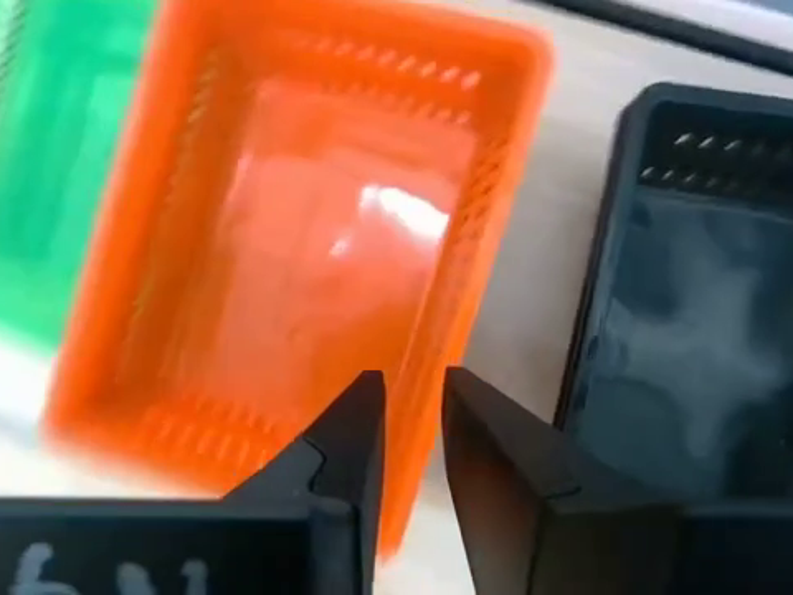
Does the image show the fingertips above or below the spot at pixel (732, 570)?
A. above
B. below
A. above
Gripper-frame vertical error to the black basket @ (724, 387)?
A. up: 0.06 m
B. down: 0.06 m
B. down: 0.06 m
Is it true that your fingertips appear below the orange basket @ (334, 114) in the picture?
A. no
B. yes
B. yes
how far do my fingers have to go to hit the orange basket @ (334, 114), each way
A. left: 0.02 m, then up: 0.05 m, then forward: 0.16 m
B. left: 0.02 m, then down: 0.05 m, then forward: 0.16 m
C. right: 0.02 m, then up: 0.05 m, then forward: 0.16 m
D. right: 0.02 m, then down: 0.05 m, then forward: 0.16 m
A. left: 0.02 m, then up: 0.05 m, then forward: 0.16 m
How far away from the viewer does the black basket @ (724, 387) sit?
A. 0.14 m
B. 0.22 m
B. 0.22 m
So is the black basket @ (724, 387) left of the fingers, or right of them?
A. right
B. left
A. right
